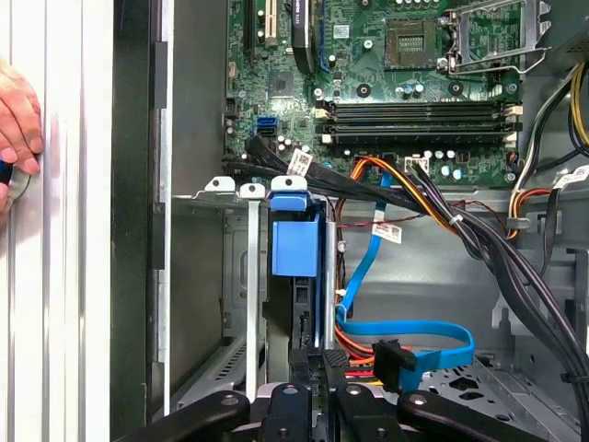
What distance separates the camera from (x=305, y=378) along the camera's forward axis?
13.7 cm

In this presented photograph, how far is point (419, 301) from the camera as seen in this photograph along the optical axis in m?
0.322

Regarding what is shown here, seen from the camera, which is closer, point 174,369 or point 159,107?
point 159,107

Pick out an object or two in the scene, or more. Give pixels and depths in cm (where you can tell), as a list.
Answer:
- disk (304, 304): 18.0 cm
- blue data cable (405, 331)
- metal drive cage (253, 276): 18.1 cm

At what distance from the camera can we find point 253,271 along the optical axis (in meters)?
0.181

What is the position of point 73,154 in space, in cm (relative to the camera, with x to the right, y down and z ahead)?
(-22.1, -7.1, 36.5)

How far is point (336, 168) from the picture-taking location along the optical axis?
12.28 inches

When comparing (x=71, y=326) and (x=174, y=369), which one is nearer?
(x=174, y=369)

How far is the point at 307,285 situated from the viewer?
0.587ft

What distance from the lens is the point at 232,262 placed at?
0.335 meters

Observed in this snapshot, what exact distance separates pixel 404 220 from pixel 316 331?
167 mm

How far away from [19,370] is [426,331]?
1.327 ft

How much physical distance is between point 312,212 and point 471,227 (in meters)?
0.128

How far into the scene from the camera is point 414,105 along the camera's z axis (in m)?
0.296

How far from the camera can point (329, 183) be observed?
9.79 inches

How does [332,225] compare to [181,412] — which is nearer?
[181,412]

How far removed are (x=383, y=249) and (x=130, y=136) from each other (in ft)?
0.755

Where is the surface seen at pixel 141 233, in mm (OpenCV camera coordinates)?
(-69, 4, 167)
